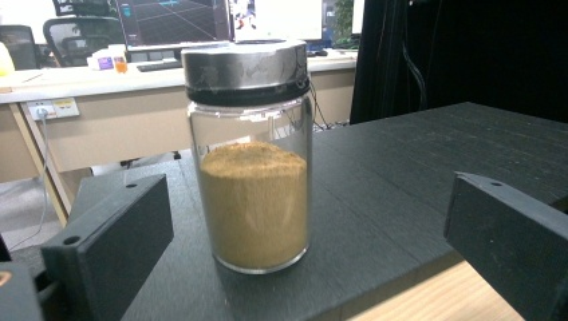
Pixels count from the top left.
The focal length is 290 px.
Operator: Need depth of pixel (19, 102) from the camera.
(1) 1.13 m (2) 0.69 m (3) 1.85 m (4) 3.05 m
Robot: 1
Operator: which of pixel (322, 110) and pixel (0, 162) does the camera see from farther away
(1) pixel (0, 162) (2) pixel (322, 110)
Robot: 2
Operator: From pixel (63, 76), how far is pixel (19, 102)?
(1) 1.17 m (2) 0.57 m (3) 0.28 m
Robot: 3
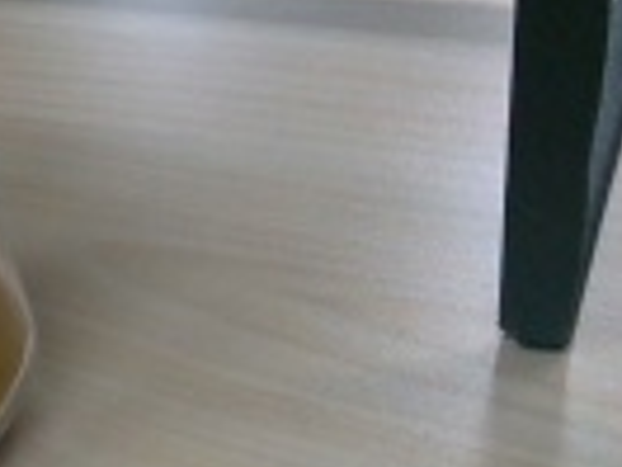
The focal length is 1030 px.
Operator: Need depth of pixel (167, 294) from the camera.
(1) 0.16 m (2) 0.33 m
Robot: 1
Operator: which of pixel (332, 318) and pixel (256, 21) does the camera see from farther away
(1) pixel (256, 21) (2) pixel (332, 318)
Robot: 1
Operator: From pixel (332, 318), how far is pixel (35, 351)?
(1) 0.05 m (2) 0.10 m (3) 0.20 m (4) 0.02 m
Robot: 1
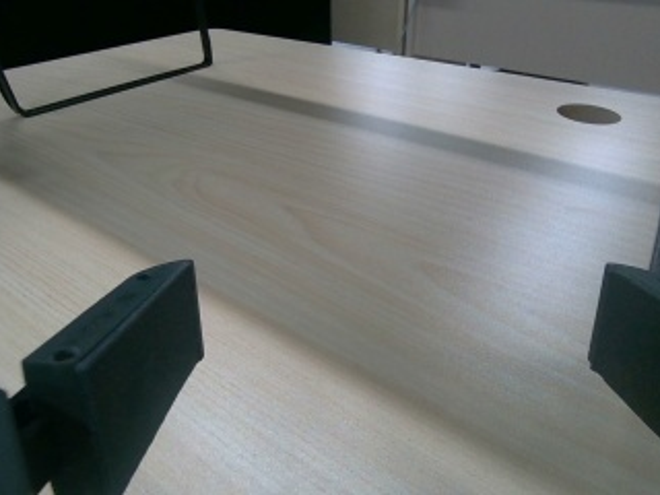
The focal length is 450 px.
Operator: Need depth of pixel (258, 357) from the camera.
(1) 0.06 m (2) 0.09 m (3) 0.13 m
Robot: 3
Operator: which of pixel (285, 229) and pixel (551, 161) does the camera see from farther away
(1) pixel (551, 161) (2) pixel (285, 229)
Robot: 1
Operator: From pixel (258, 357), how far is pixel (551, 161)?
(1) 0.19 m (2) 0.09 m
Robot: 1
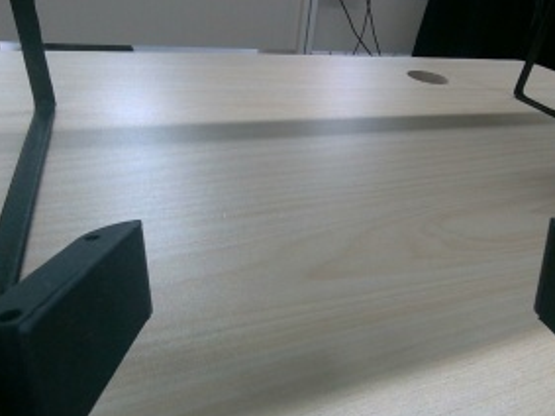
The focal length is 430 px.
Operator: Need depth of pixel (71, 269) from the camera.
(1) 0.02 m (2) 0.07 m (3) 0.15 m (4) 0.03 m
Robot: 2
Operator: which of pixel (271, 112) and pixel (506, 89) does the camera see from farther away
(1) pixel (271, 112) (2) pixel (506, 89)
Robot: 2
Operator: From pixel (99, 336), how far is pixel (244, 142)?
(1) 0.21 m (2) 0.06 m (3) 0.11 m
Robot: 1
